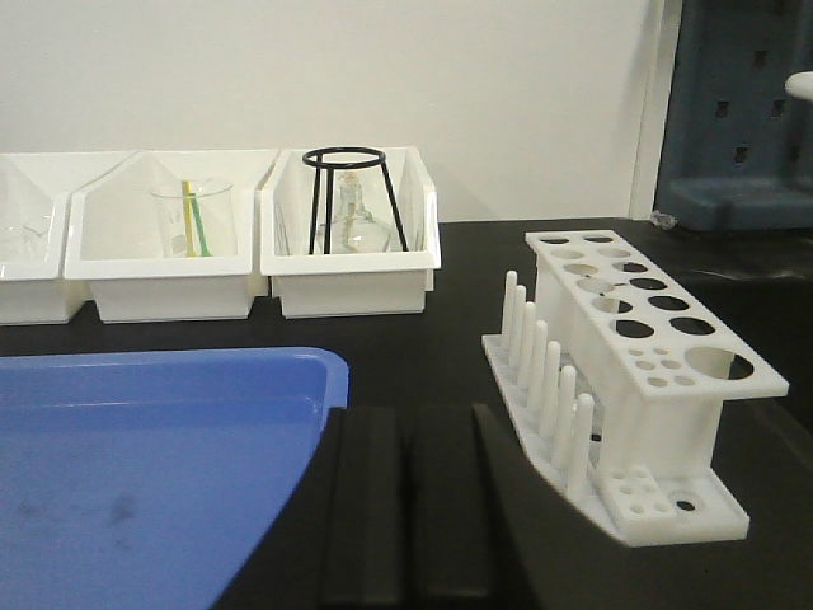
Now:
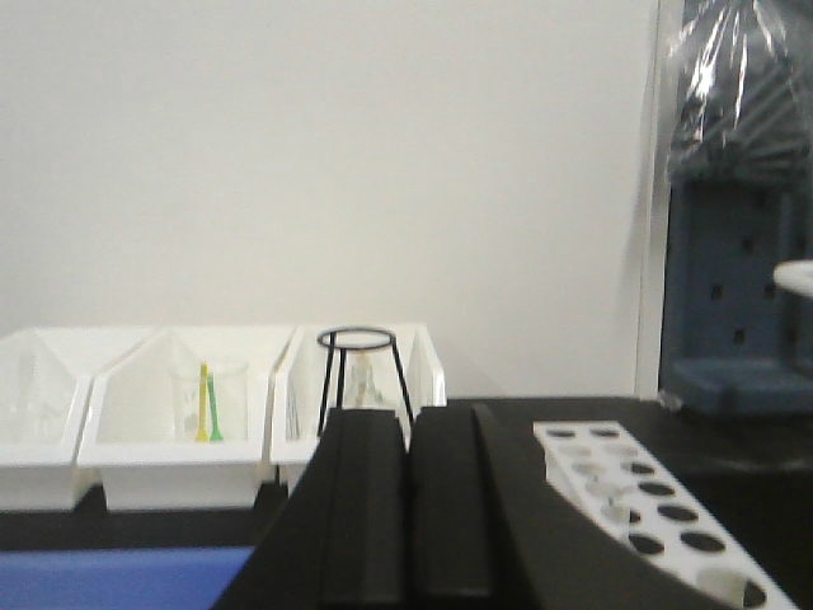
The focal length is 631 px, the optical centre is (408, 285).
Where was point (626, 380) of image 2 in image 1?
[621, 201]
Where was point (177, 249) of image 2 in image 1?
[147, 64]
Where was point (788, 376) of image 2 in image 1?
[785, 194]
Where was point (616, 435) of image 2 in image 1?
[610, 240]
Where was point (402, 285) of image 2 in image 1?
[391, 104]
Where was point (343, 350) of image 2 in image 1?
[330, 168]
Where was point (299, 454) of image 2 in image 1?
[290, 268]
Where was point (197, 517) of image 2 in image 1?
[193, 329]
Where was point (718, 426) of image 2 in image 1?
[709, 244]
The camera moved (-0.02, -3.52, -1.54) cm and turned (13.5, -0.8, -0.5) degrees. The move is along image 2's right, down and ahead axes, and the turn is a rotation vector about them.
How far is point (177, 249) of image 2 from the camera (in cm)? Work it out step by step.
In image 1: (147, 64)
Lens distortion: small
With the camera's turn undone = (147, 64) rotated by (-13.5, 0.8, 0.5) degrees = (172, 220)
Disparity in y = 220 - 249 = -29 px
Pixels from centre = 220 - 285 = -65 px
Depth = (focal length · move down - pixels from centre · move ahead) / disparity = (631 · (-3.52) - (-65) · (-1.54)) / (-29) = (-2221.12 - 100.1) / (-29) = -2321.22 / (-29) = 80.0 cm
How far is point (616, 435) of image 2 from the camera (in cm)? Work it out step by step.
In image 1: (610, 240)
Lens distortion: small
With the camera's turn undone = (610, 240) rotated by (-13.5, 0.8, 0.5) degrees = (622, 392)
Disparity in y = 392 - 435 = -43 px
Pixels from centre = 392 - 285 = 107 px
Depth = (focal length · move down - pixels from centre · move ahead) / disparity = (631 · (-3.52) - 107 · (-1.54)) / (-43) = (-2221.12 - (-164.78)) / (-43) = -2056.34 / (-43) = 47.8 cm
